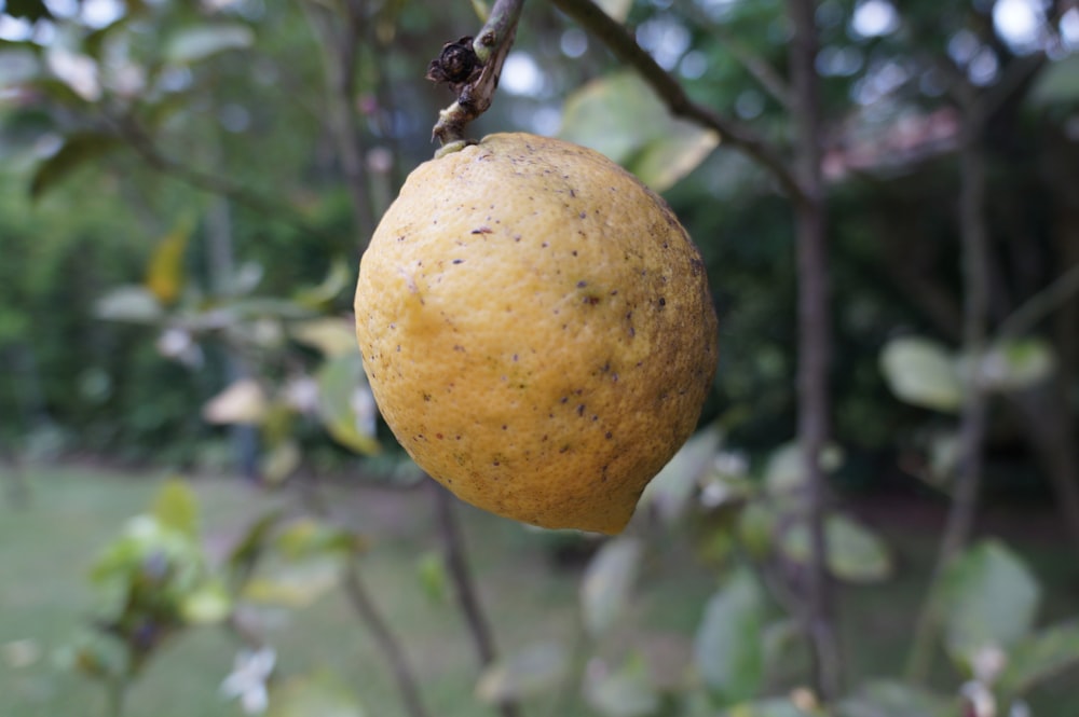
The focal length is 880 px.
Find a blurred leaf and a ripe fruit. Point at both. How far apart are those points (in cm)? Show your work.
Blurred leaf: at (634, 129), depth ≈ 26.6 cm
Ripe fruit: at (534, 331), depth ≈ 16.1 cm
Gap in the image plane ≈ 7.1 cm
Depth gap = 26.6 - 16.1 = 10.5 cm
Straight-line distance = sqrt(gap in the image plane^2 + depth gap^2) = sqrt(7.1^2 + 10.5^2) = 12.7 cm
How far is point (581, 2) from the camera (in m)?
0.165
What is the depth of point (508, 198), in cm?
16.4
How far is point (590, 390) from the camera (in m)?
0.163
